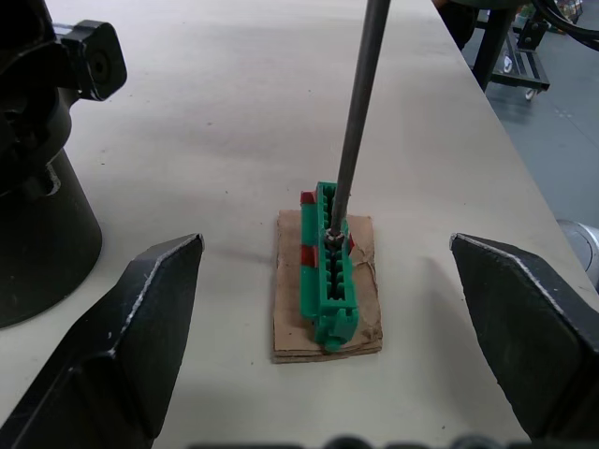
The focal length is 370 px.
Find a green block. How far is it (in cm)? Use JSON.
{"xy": [328, 292], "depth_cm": 8.5}
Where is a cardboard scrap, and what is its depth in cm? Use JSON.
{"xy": [294, 345], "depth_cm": 8.8}
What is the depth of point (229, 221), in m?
0.118
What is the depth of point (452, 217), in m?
0.122
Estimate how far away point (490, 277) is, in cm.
7.9
